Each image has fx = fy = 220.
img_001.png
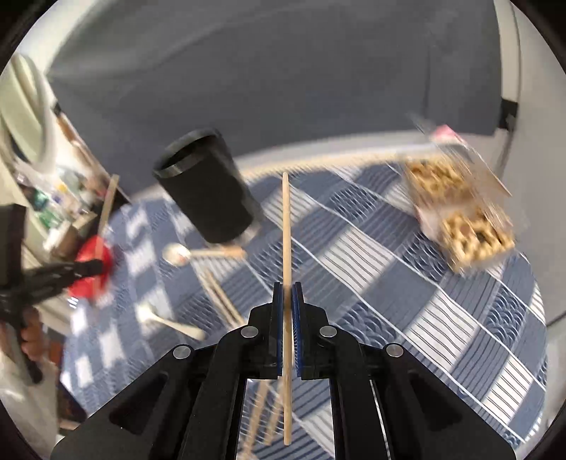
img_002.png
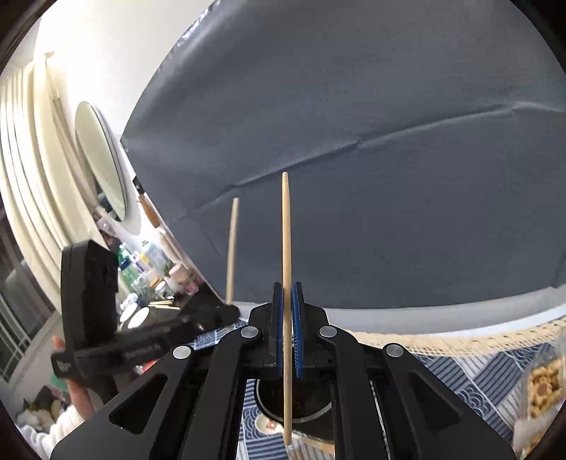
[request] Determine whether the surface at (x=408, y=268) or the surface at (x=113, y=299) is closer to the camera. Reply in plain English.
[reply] The surface at (x=113, y=299), it seems.
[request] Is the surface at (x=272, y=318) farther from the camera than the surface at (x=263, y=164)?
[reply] no
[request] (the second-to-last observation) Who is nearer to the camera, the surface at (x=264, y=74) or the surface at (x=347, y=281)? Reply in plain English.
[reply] The surface at (x=347, y=281), I think.
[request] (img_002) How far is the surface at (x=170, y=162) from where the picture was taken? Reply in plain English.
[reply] Depth: 408 millimetres.
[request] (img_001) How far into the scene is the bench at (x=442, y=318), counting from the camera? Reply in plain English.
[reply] 186 millimetres.
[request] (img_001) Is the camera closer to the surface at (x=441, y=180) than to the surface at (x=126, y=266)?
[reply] yes
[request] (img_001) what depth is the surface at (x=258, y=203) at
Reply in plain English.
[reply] The camera is 365 millimetres from the surface at (x=258, y=203).
